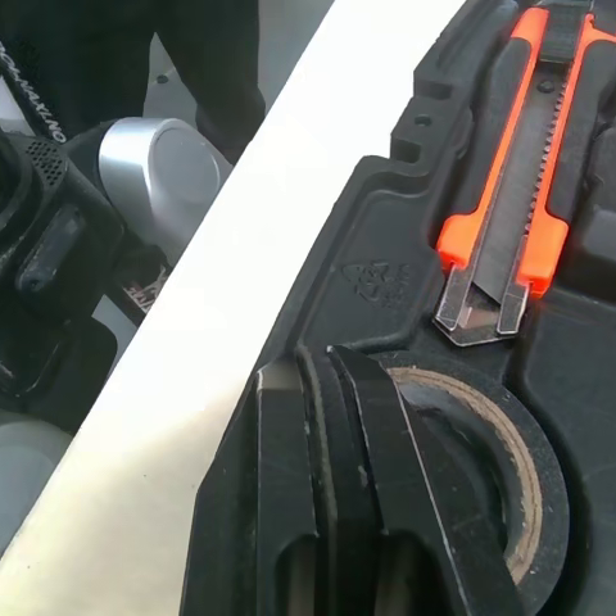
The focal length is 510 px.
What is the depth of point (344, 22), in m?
0.228
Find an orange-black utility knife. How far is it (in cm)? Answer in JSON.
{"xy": [556, 73], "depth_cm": 15.3}
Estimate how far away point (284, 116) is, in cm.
19.5
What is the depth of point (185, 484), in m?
0.121
